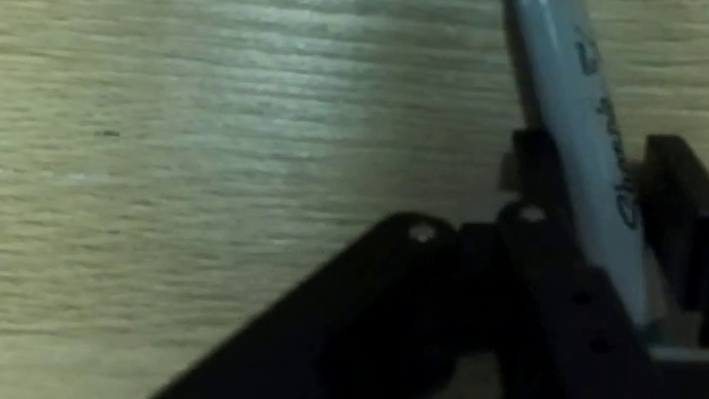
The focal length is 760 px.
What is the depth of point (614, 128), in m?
0.165
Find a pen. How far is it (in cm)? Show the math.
Position in the image: (562, 57)
Edges: (555, 141), (616, 124)
Apparent size = √((616 − 555)² + (141 − 124)²) = 63 px
Real size ≈ 1.4 cm
Depth = focal length × real size ÷ apparent size = 760 × 1.4 ÷ 63 = 16.9 cm
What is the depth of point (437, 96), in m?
0.177
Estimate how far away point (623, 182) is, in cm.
16.1
